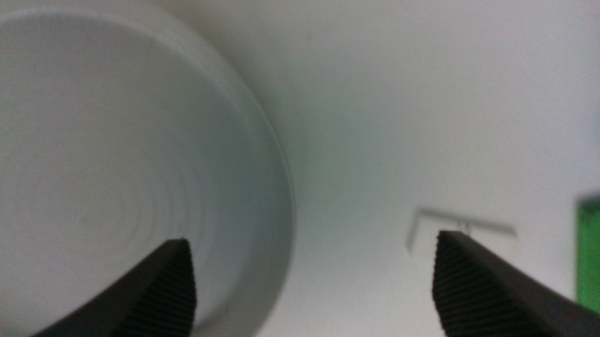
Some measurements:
As for the point at <127, 171> and the point at <494, 288>, the farther away is the point at <127, 171>.
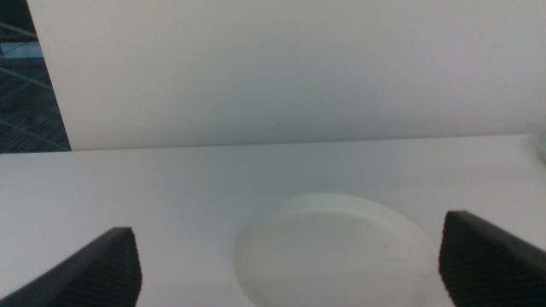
As for the point at <168, 258> and the point at <510, 57>, the farther away is the point at <510, 57>.
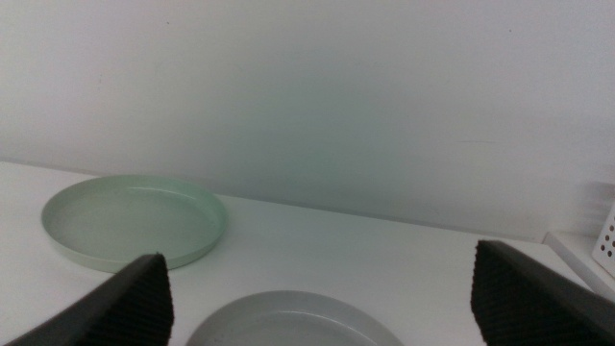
As for the point at <24, 142> and the point at <349, 321>, the farther away is the point at <24, 142>.
